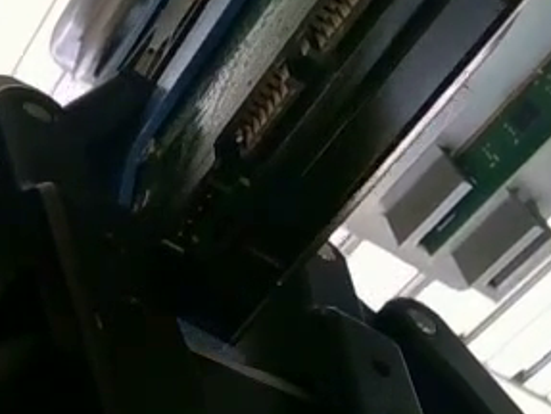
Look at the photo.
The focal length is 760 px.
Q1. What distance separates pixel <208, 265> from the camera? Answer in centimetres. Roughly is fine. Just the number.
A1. 11

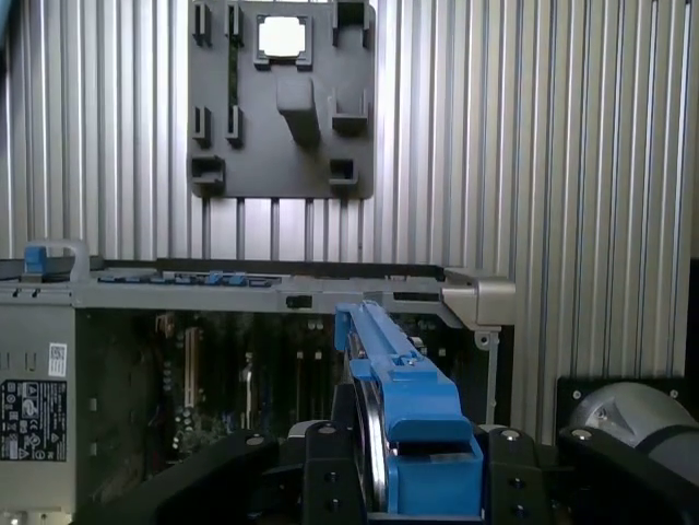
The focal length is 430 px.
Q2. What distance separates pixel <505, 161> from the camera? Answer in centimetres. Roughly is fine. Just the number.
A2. 50

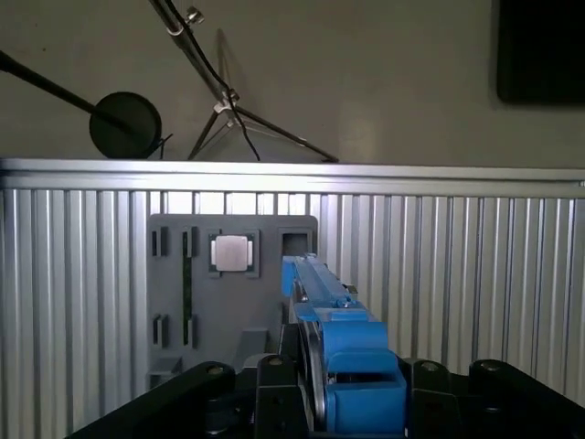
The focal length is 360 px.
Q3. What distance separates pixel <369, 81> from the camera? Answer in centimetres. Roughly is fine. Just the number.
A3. 123

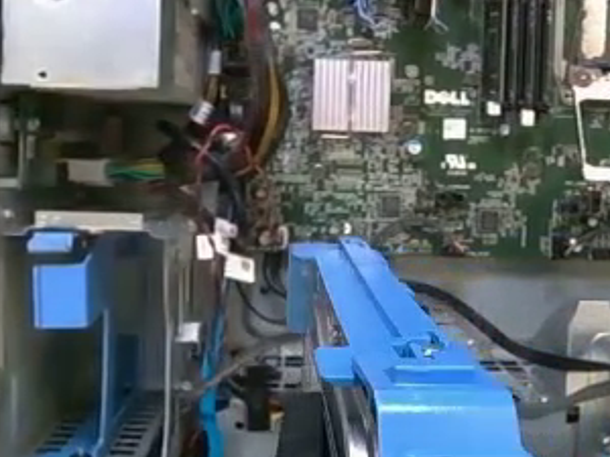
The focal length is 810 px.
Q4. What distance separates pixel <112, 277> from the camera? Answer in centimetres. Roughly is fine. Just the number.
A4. 37

